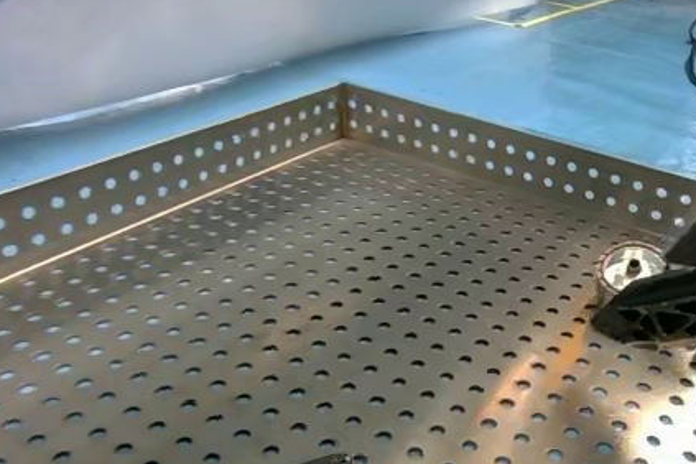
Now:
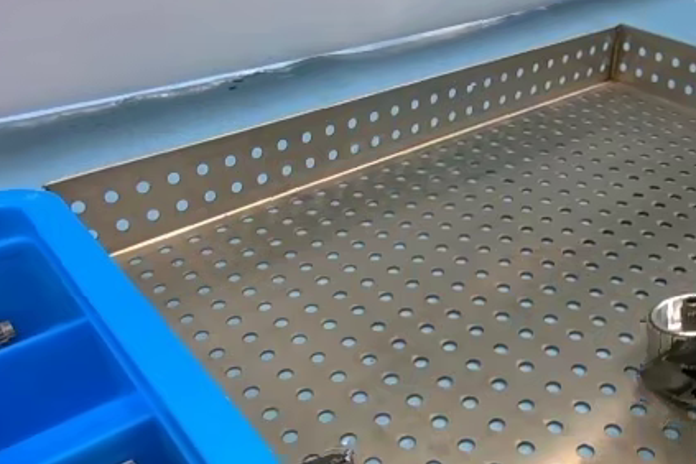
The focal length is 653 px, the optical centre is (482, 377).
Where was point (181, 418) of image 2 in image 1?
out of view
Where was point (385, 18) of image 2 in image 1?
[85, 86]
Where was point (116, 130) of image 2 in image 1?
out of view
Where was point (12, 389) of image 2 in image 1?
out of view
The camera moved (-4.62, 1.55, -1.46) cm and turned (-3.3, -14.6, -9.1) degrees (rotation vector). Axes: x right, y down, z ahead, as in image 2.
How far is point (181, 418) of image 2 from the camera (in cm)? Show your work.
Same point in image 1: out of view, so can't triangulate
Depth ≈ 16.1 cm
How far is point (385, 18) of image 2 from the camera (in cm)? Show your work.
Same point in image 1: (85, 86)
Lens distortion: too large to triangulate
Depth ≈ 51.2 cm
